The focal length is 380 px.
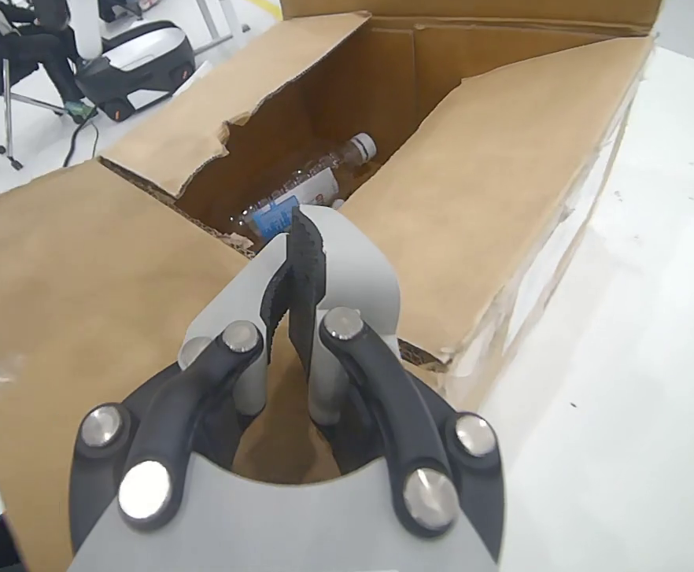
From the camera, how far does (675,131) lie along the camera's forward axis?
372 mm

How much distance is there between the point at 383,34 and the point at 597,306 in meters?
0.272

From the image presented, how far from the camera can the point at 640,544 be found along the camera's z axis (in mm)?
223

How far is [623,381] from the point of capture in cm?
26.9

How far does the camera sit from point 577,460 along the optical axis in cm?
25.0

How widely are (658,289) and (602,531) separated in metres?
0.172

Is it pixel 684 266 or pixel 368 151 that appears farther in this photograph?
pixel 368 151

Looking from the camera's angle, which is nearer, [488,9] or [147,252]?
[147,252]

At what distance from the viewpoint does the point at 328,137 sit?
41.9 centimetres

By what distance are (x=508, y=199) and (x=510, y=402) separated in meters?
0.158

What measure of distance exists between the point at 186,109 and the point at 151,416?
261 mm

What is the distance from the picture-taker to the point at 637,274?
12.00 inches

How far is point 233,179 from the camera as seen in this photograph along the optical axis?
1.225ft

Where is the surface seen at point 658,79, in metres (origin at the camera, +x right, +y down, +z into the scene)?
(0.345, -0.224, 0.415)

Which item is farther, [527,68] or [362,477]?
[527,68]

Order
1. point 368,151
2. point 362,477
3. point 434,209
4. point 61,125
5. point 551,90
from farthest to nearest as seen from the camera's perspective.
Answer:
point 61,125 > point 368,151 > point 551,90 > point 434,209 > point 362,477

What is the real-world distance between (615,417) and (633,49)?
220mm

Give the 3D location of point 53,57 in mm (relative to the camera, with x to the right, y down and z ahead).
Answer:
(-1825, -1393, 1926)

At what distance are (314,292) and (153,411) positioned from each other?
4.8 centimetres

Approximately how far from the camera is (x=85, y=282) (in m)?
0.173

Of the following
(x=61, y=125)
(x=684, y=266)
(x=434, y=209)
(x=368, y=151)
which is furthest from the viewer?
(x=61, y=125)

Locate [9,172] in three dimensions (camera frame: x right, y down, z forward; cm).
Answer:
(-213.4, -68.3, 200.1)

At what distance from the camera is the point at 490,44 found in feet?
0.859
